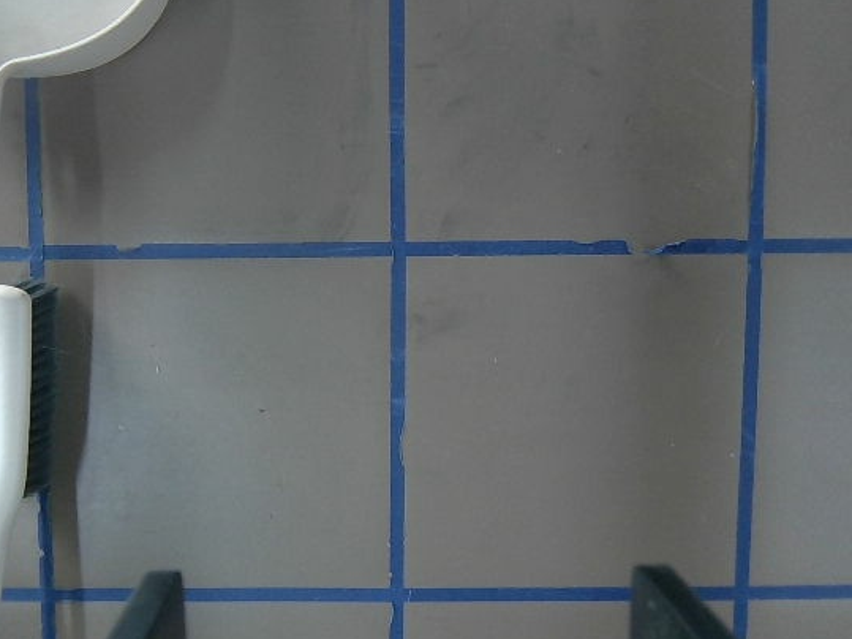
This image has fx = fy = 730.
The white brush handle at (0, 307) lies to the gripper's left.
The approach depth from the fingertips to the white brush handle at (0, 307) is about 11 inches.
